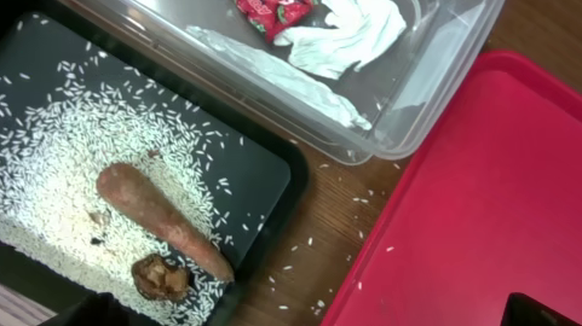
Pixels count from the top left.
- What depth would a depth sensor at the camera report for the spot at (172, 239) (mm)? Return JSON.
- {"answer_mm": 299}
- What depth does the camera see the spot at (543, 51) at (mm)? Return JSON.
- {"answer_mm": 361}
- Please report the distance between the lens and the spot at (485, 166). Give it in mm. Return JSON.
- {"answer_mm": 347}
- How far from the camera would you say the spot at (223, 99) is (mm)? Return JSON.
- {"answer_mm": 324}
